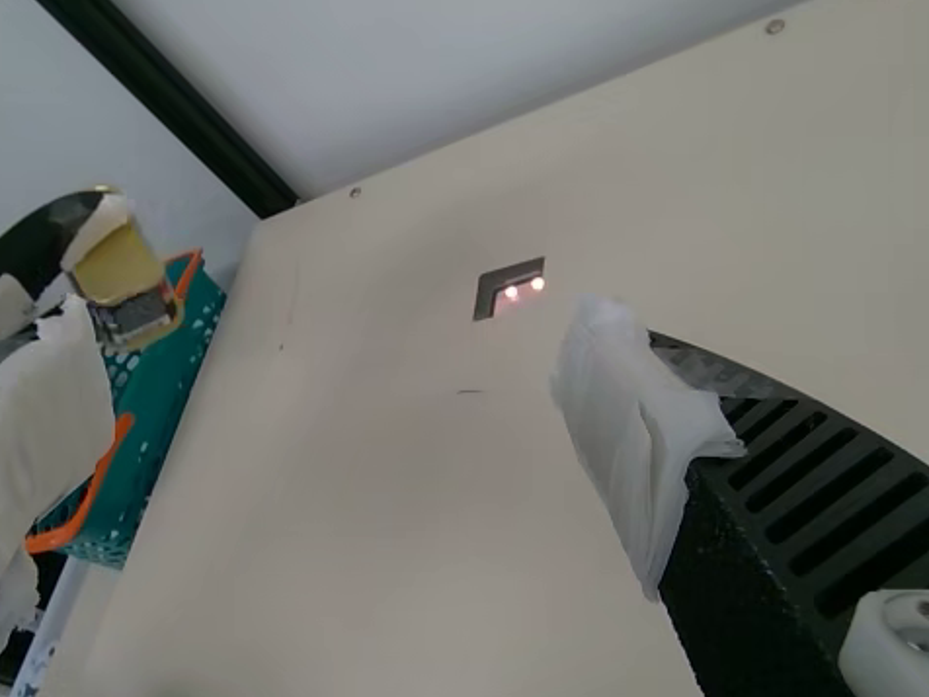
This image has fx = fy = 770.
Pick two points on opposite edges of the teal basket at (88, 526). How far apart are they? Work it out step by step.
Real size: about 36.8 cm
Edges: (73, 556), (193, 252)
Size in pixels = sqrt((193 - 73)^2 + (556 - 252)^2) = 327 px
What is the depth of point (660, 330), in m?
0.52
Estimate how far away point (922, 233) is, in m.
0.45
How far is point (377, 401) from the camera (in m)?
0.66
